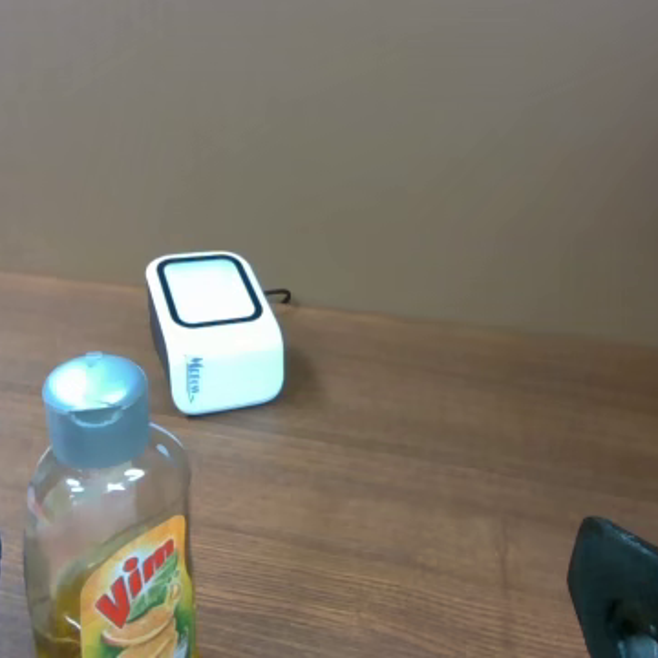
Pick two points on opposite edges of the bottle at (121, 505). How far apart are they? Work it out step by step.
Actual size ≈ 5.1 cm
Endpoints: (29, 509), (186, 503)
Apparent size = √((186 - 29)² + (509 - 503)²) = 157 px
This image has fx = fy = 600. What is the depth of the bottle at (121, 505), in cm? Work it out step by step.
Depth = focal length × actual size / apparent size = 600 × 5.1 / 157 = 19.5 cm
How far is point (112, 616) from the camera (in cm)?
19.6
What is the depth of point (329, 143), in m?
0.56
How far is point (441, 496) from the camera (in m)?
0.38
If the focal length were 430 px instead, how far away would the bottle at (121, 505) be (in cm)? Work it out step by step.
Depth = focal length × actual size / apparent size = 430 × 5.1 / 157 = 14.0 cm
